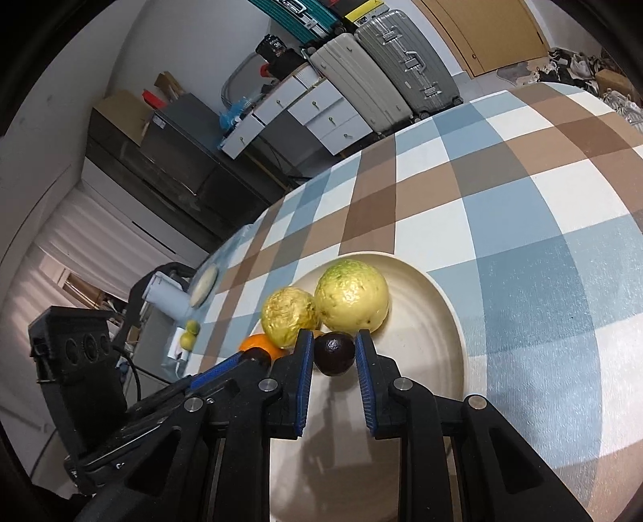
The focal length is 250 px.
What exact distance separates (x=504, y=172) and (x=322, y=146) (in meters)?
2.182

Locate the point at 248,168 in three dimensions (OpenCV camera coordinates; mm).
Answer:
(-768, -980, 1980)

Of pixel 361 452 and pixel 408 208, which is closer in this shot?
pixel 361 452

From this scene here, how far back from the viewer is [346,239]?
0.857 ft

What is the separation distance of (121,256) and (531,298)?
3.903m

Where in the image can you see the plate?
(434,304)

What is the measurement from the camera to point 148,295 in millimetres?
903

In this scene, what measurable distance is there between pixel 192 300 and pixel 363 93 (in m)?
1.551

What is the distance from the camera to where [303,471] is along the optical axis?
13.3cm

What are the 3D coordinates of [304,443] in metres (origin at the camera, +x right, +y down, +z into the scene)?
(-0.021, 0.121, 0.149)

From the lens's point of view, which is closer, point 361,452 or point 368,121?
point 361,452

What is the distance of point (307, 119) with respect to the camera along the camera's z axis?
4.820ft

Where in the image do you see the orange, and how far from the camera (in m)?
[256,344], 0.193 m

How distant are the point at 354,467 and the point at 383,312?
101 mm

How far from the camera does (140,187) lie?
212.2 cm

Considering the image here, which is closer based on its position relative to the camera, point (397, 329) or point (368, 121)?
point (397, 329)

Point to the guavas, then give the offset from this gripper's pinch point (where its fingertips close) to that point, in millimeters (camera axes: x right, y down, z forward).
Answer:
(289, 317), offset (-33, -7, 50)

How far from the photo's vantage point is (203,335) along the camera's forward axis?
0.400 m

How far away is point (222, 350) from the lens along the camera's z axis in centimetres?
31.8

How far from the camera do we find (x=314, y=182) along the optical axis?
1.432ft
